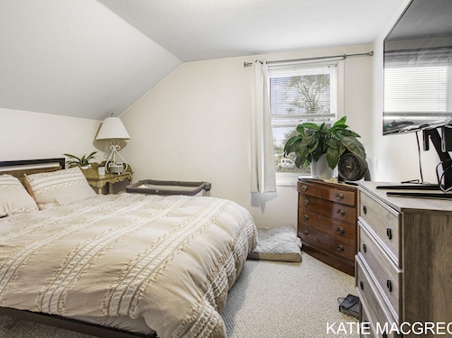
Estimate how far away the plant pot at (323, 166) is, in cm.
278.1
